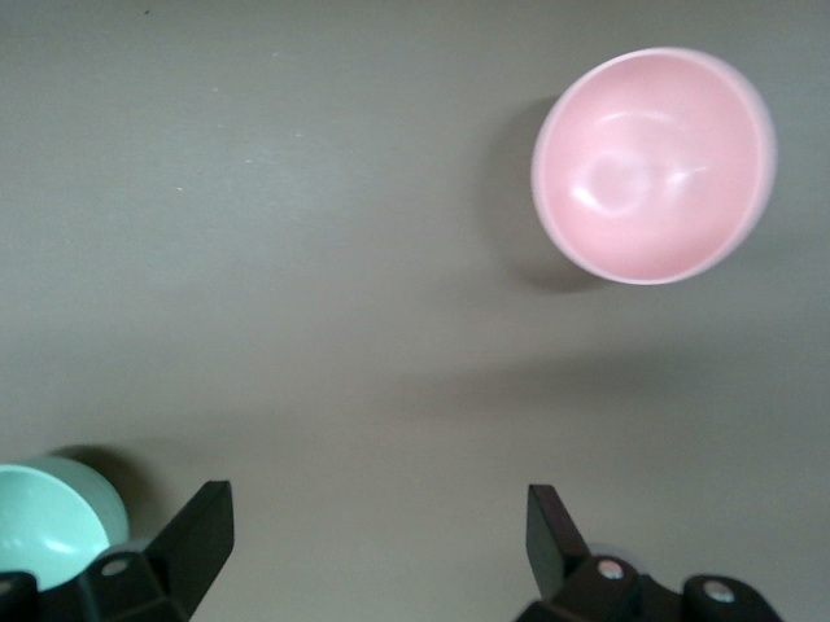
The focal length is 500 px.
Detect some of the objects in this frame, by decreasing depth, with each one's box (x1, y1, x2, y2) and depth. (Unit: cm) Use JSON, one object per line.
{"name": "mint green bowl", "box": [0, 456, 128, 591], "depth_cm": 42.1}
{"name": "pink bowl", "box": [532, 48, 776, 284], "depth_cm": 33.4}

